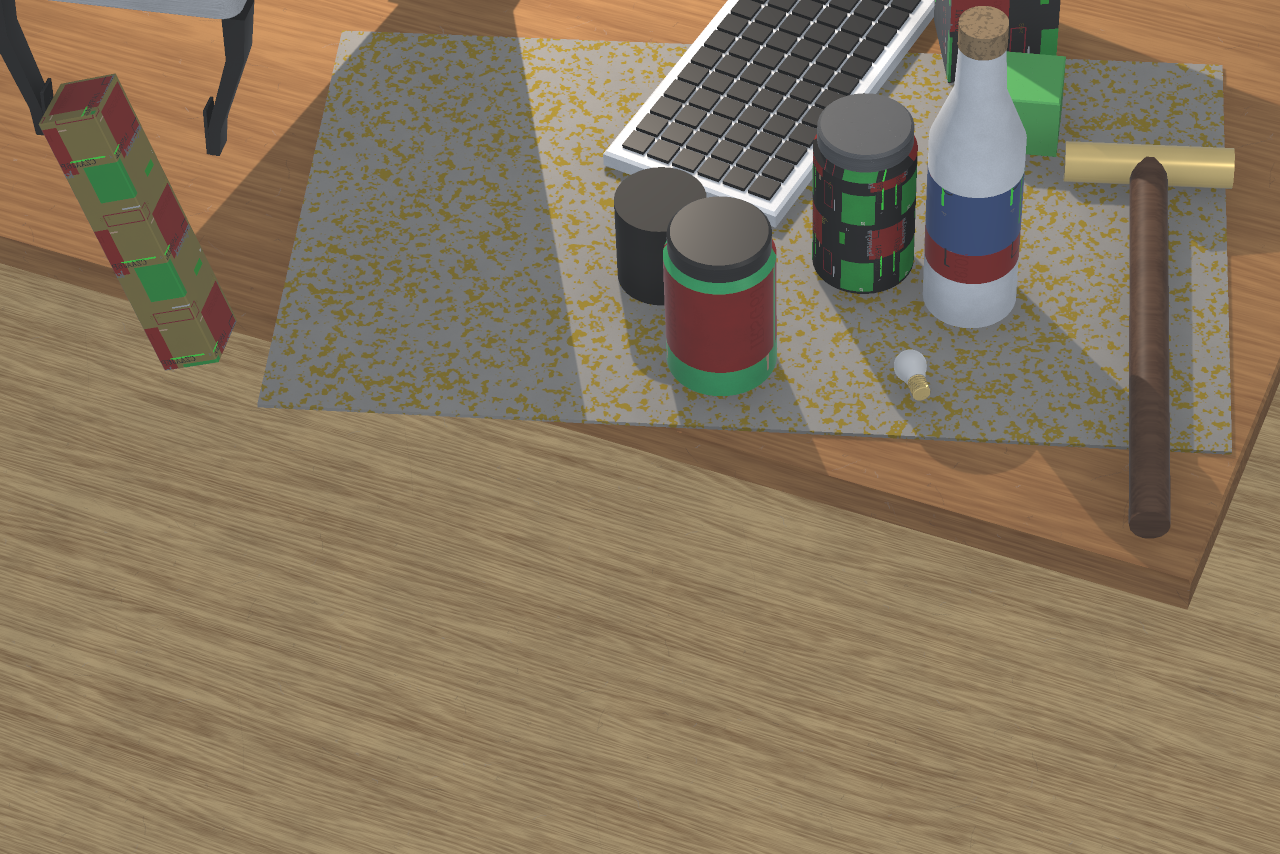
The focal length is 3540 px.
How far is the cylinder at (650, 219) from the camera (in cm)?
228.7
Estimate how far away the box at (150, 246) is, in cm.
217.6
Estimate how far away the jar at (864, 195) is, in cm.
233.6
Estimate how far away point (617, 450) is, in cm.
308.1
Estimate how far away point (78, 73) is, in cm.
245.1
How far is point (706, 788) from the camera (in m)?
2.832
